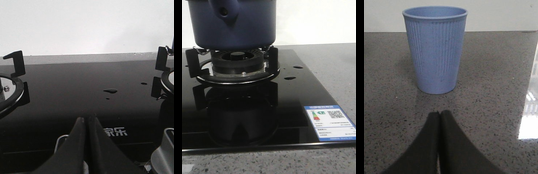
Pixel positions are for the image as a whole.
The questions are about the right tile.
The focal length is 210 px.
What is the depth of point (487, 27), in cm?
57.1
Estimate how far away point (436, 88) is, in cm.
27.7
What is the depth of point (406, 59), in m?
0.401
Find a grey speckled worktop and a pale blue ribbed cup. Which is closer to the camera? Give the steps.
Grey speckled worktop: at (496, 100), depth ≈ 27.6 cm
Pale blue ribbed cup: at (435, 48), depth ≈ 24.3 cm
Depths: 24.3 < 27.6
Answer: pale blue ribbed cup
